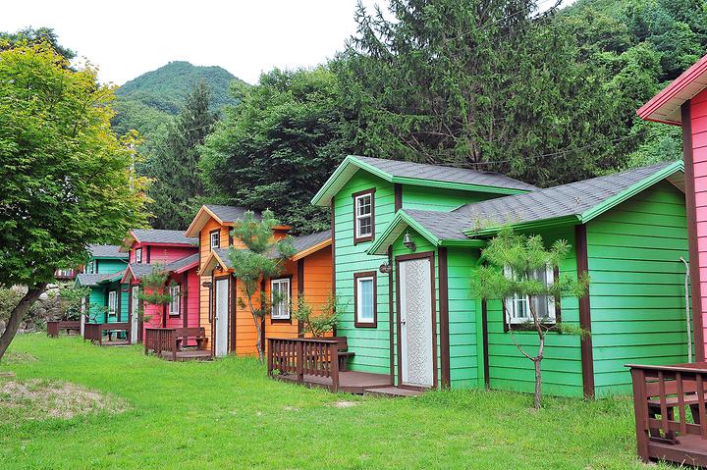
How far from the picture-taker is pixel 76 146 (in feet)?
32.6

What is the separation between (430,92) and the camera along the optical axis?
2314 cm

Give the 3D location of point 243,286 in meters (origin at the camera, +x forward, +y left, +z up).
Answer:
(17.58, 3.05, -1.41)

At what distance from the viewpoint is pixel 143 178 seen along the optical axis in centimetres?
1208

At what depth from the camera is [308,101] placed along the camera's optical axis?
3150cm

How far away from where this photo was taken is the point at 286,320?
59.0 ft

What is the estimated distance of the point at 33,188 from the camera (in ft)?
31.1

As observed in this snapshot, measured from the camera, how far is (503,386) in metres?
10.8

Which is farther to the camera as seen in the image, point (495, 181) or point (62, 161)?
point (495, 181)

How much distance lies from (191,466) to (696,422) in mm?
5174

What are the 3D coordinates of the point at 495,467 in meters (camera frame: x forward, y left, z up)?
(6.07, -1.35, -2.22)

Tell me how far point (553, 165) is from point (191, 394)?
51.1 ft

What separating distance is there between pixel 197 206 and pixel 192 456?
32.5m

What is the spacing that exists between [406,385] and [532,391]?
231cm

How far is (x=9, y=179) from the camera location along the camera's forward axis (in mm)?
9141

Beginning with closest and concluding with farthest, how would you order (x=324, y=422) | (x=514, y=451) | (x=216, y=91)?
(x=514, y=451), (x=324, y=422), (x=216, y=91)

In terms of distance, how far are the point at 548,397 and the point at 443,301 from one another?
226 centimetres

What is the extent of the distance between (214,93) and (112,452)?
2253 inches

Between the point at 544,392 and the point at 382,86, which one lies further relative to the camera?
the point at 382,86

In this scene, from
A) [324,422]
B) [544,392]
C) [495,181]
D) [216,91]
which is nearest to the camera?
[324,422]

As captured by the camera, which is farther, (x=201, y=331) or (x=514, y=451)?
(x=201, y=331)

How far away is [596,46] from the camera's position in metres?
28.7

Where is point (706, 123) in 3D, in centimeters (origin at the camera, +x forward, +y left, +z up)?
(762, -422, 134)
